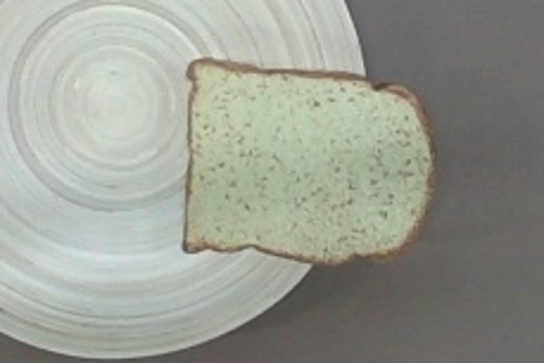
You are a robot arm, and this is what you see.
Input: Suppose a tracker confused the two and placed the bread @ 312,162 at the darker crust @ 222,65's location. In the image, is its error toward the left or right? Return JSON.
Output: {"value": "left"}
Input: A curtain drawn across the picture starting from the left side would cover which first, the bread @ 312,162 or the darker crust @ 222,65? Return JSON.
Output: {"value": "the darker crust"}
